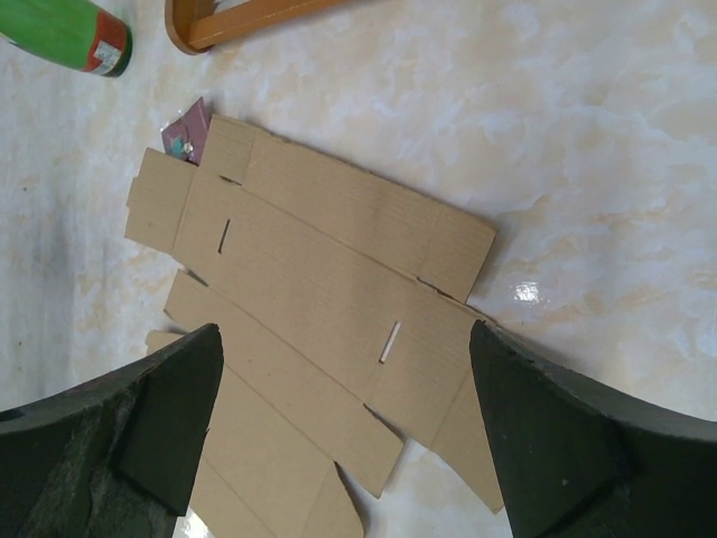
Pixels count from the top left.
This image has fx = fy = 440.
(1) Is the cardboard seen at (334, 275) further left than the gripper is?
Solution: Yes
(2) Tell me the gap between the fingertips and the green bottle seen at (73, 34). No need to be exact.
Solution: 17 in from the fingertips.
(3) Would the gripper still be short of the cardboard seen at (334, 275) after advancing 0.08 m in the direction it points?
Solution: Yes
